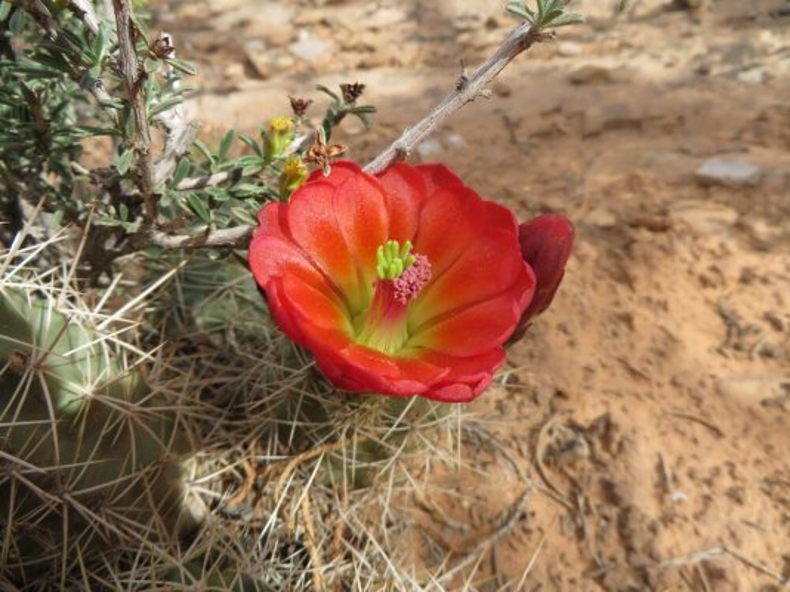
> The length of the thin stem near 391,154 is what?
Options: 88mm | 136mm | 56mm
88mm
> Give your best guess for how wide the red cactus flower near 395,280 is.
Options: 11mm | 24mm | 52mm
52mm
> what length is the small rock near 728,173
21mm
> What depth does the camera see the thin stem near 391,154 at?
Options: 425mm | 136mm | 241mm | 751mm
241mm
